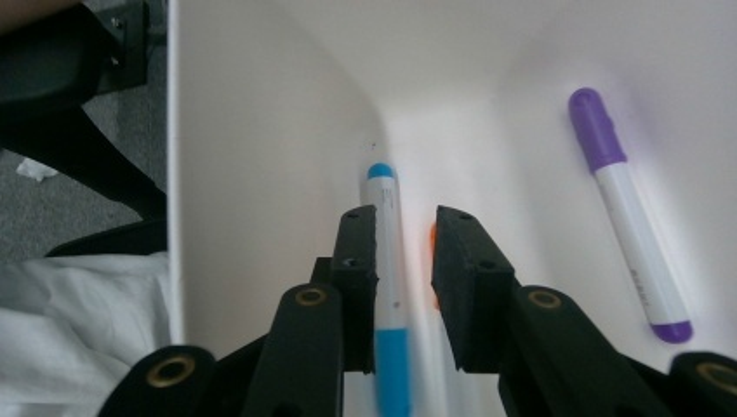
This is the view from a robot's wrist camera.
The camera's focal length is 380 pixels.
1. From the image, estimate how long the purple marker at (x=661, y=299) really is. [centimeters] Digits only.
13.1
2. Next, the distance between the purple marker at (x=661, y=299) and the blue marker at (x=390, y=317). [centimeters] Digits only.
12.6
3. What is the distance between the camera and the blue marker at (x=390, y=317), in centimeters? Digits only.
18.8
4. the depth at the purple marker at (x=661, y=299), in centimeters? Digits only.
17.3
